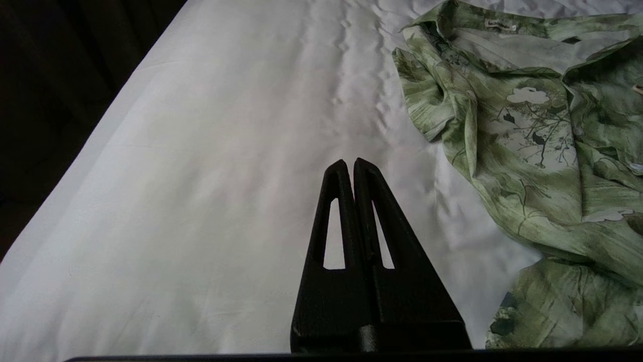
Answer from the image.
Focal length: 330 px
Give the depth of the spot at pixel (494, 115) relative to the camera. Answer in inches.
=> Roughly 17.2 inches
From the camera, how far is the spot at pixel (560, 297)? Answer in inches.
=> Roughly 10.9 inches
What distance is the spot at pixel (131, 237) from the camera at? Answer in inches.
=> Roughly 11.6 inches
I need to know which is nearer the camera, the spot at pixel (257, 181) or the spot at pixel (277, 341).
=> The spot at pixel (277, 341)
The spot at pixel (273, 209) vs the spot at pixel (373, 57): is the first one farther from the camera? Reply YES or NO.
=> NO
